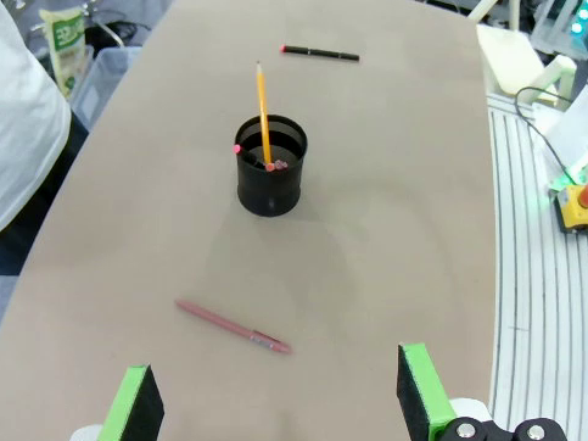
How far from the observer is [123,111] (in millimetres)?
632

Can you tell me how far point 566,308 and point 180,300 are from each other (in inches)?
25.37

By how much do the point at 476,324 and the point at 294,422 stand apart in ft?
0.830

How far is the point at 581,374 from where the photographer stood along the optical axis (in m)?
0.613

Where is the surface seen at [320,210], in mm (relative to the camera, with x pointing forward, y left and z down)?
(571, -35, -13)

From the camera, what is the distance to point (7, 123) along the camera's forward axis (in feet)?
1.868

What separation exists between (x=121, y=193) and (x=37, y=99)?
25.4cm

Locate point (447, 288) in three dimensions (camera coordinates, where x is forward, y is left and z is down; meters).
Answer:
(0.530, -0.194, 0.083)

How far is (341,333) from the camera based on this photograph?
0.494m

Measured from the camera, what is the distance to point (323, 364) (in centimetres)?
47.4

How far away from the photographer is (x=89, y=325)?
473 millimetres

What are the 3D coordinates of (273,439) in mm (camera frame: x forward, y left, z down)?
(431, 20, 232)

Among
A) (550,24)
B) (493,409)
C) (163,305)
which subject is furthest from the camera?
(550,24)

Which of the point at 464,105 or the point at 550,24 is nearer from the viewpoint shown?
the point at 464,105

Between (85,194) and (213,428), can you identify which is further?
(85,194)

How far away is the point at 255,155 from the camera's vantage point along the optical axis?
0.527m

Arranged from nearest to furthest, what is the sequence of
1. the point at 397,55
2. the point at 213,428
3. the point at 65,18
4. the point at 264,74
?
the point at 213,428 → the point at 264,74 → the point at 397,55 → the point at 65,18

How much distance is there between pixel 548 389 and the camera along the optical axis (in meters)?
0.600

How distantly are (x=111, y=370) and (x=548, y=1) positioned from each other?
2.774m

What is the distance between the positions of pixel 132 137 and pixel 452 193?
46.6 centimetres

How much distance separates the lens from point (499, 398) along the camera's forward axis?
0.590 meters

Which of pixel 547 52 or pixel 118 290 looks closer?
pixel 118 290

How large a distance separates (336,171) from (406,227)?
12.1cm
